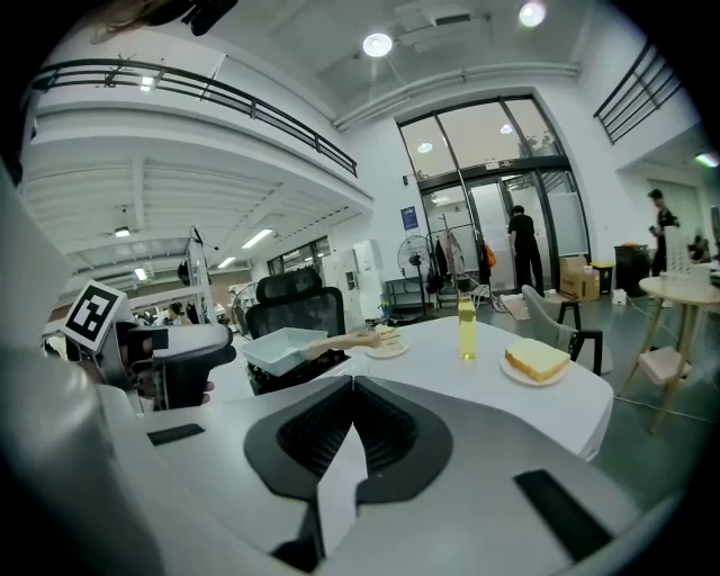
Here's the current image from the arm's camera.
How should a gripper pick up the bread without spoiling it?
Grip it gently by its sides with light force so that the soft slices aren't squashed.
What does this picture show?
A fisheye view past a gripper shows a white table with bread on a plate, a bottle of yellow liquid and a pale tray nearby, in a large white room with people in the background.
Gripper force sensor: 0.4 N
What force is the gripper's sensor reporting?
The gripper's force sensor reports 0.4 N.
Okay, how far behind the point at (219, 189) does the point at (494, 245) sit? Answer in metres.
0.91 m
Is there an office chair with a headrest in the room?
Yes, a black one.
